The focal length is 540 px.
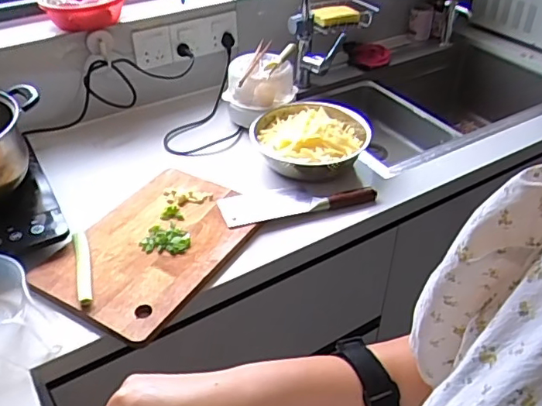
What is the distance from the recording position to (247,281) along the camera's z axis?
88.5 centimetres

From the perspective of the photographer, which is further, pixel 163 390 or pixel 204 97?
pixel 204 97

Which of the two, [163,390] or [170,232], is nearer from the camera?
[163,390]

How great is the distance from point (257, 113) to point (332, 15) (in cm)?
31.4

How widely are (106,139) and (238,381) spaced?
3.146 ft

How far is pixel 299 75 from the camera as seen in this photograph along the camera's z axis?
136.2 centimetres

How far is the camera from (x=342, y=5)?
4.210ft

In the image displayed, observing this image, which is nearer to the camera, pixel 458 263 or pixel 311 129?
pixel 458 263

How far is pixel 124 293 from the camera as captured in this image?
2.672 feet

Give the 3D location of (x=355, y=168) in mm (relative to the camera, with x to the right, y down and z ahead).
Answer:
(167, -68, 1072)

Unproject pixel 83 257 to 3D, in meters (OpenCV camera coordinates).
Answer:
(-0.301, 0.087, 0.869)

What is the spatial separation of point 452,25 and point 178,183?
3.050 feet

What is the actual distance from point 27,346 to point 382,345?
0.531m

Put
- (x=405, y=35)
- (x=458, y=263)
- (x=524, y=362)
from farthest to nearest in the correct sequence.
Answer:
(x=405, y=35)
(x=458, y=263)
(x=524, y=362)

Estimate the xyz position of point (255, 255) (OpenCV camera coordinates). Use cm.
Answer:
(-2.5, 8.6, 89.7)

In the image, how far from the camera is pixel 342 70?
141.0cm

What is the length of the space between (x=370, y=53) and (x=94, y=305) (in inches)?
39.40

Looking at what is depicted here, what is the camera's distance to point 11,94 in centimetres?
101.2

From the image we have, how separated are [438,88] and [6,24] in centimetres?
111.5

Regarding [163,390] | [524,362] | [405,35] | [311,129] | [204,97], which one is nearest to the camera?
[524,362]

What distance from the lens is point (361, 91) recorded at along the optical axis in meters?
1.368

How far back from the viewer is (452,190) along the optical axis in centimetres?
107.7

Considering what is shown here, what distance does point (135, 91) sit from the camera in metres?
1.286
